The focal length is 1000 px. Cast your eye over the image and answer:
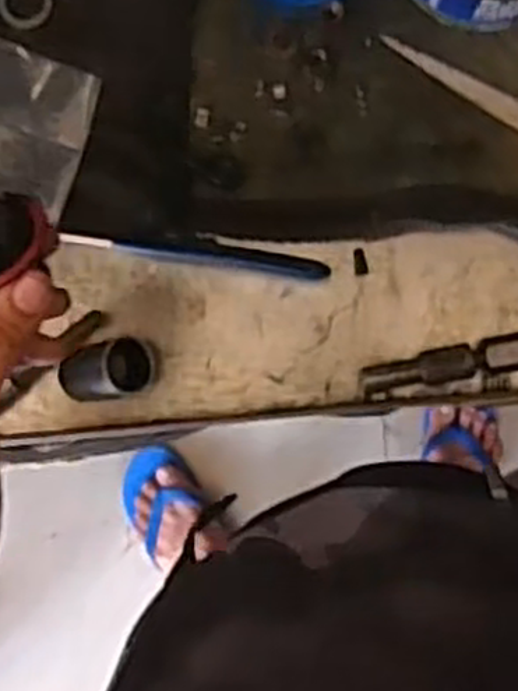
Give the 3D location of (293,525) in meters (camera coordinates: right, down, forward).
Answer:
(0.019, 0.093, 0.529)

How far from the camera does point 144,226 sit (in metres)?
0.550

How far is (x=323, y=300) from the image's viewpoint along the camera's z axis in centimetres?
55.0

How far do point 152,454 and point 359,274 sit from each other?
893 mm

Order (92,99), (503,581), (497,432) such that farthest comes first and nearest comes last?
1. (497,432)
2. (92,99)
3. (503,581)

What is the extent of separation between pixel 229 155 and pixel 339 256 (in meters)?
0.082

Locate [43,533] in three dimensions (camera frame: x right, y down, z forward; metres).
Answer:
(-0.301, 0.263, 1.465)

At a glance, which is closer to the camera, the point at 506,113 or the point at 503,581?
the point at 503,581

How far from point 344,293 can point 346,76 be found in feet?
0.397

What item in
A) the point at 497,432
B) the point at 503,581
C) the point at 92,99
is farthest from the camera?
the point at 497,432

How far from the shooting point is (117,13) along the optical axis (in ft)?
1.841

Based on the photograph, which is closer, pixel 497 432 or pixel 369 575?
pixel 369 575

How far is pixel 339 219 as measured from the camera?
0.546 metres

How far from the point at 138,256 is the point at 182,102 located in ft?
0.292

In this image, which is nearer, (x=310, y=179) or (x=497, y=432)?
(x=310, y=179)

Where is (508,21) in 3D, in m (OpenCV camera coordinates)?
(0.136, -0.176, 0.526)

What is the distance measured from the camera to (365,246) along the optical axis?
1.796 feet

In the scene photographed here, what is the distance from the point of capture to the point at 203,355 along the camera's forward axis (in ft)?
1.829

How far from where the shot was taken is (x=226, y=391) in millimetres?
557

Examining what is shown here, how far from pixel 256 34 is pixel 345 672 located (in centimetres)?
34.2

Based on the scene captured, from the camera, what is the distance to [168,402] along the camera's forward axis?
21.93 inches

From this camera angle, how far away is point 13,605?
57.00 inches

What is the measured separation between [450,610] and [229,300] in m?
0.214
